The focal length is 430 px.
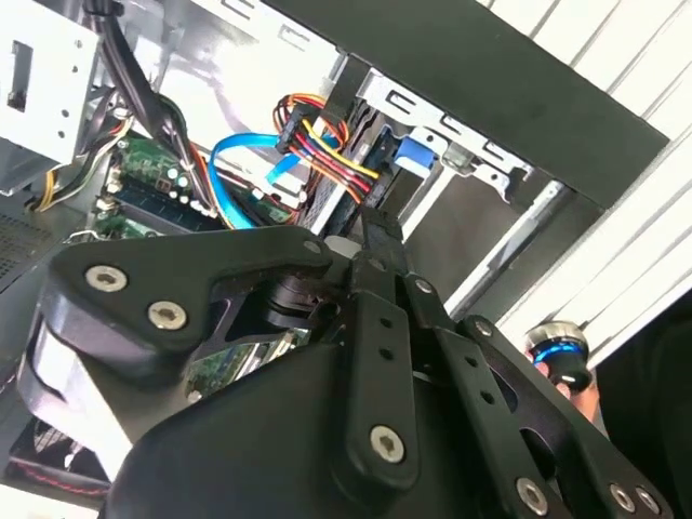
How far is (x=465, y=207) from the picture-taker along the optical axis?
0.988ft

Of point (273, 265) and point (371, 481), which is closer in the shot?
point (371, 481)

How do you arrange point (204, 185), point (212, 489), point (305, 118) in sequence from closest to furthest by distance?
1. point (212, 489)
2. point (305, 118)
3. point (204, 185)

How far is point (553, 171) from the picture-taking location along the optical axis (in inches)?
7.02

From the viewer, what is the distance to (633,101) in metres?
0.335

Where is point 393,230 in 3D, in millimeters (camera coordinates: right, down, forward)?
(17, -9, 152)

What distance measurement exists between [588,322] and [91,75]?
48.2 centimetres

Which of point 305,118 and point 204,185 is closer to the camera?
point 305,118

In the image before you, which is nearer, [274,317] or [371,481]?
[371,481]

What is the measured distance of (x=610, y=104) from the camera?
0.540ft

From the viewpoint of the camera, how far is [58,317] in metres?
0.065

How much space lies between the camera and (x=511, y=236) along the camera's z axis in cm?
20.2

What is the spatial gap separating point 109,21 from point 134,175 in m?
0.180

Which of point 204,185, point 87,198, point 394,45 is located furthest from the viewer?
point 87,198

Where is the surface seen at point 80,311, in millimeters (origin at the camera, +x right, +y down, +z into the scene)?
(-39, 8, 63)

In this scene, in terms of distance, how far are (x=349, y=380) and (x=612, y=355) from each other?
552mm

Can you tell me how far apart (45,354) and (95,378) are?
0.46 inches

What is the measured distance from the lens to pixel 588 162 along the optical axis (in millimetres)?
176

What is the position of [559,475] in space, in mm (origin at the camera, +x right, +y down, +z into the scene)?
(46, 46, 90)

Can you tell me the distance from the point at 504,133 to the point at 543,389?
10.7 cm

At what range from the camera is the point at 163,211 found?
1.121ft

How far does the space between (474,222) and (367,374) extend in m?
0.225

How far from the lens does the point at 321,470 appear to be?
6.2 cm
